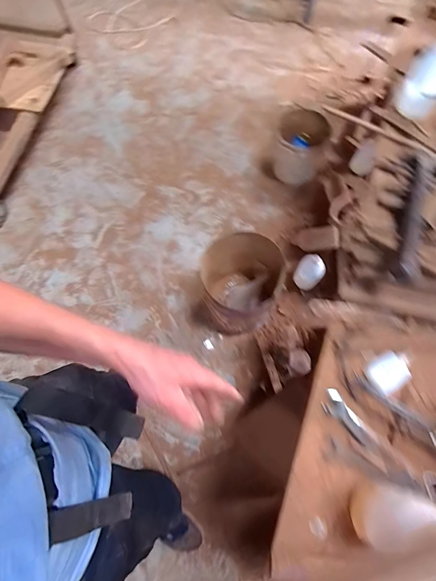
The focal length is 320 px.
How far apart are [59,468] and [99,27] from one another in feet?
8.290

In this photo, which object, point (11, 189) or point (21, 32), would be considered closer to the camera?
point (11, 189)

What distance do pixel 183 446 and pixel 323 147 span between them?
1390 mm

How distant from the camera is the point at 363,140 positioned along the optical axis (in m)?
1.551

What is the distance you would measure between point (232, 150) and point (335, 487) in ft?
5.014

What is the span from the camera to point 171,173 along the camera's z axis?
5.308 ft

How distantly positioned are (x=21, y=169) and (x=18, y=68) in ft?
1.423

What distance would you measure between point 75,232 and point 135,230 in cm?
26.8

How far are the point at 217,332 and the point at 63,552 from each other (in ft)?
3.422

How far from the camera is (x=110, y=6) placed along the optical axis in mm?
2171

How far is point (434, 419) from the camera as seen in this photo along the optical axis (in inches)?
22.56

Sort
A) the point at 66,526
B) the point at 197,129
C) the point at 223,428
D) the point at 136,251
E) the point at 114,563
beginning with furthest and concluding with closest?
the point at 197,129, the point at 136,251, the point at 223,428, the point at 114,563, the point at 66,526

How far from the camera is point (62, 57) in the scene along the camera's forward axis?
1.580m

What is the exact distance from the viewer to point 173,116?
1.729 m

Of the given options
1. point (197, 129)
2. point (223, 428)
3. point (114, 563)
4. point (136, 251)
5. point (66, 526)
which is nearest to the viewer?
point (66, 526)

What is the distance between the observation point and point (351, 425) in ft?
1.905

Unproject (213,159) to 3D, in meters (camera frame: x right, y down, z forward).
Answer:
(-0.016, -0.671, 1.645)

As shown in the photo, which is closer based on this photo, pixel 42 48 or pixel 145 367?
pixel 145 367

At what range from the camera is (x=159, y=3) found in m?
2.106

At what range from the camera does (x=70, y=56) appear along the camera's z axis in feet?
5.301

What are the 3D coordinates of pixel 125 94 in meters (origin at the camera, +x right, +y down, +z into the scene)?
(-0.494, -1.066, 1.776)

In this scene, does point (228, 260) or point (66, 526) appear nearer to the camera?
point (66, 526)

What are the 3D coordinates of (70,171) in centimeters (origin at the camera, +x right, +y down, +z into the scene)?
(-70.9, -58.3, 162.1)
